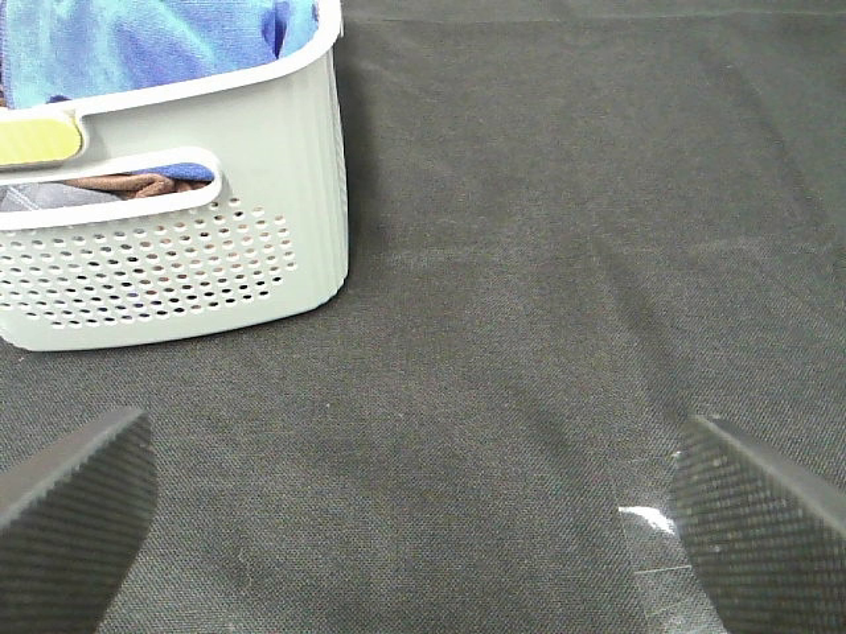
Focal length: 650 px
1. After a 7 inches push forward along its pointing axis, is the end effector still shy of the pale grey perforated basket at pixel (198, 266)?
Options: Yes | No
Yes
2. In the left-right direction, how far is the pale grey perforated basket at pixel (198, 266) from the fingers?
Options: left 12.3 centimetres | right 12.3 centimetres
left 12.3 centimetres
